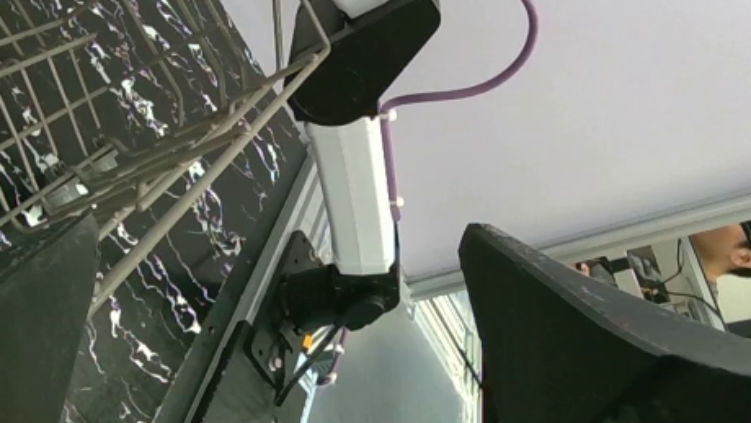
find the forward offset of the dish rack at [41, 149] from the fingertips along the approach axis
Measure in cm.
Around 23.4 centimeters forward.
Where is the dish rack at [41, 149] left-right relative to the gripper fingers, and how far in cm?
Estimate: 18.9 centimeters to the left.
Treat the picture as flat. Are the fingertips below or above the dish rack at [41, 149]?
The fingertips appear below the dish rack at [41, 149] in the picture.
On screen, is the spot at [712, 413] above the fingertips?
No.
